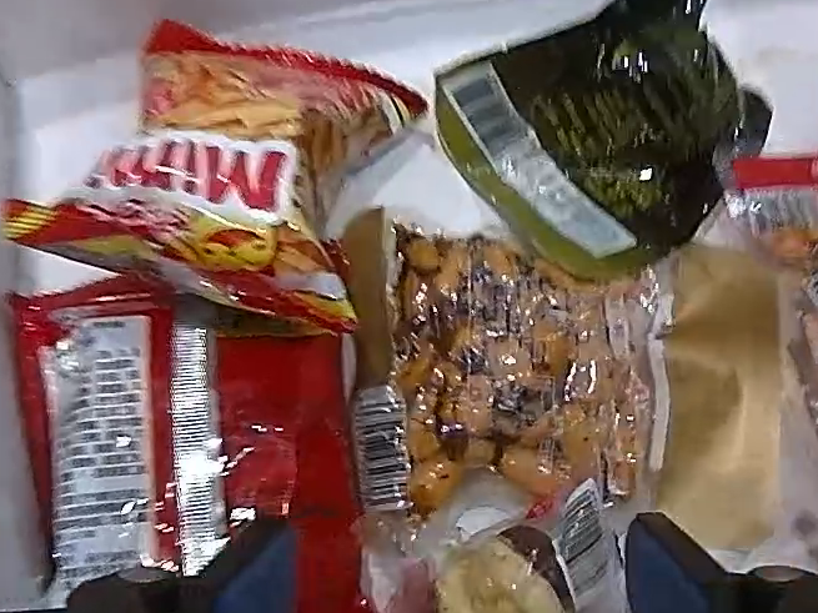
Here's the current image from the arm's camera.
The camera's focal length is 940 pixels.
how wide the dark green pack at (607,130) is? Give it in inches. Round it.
around 3 inches
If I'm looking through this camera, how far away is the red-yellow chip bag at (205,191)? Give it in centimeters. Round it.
around 19 centimeters
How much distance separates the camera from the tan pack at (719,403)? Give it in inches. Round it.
around 8 inches
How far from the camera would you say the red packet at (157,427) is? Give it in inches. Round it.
around 8 inches
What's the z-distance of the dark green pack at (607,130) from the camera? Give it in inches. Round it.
around 10 inches
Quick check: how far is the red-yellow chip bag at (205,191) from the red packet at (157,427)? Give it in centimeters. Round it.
around 6 centimeters
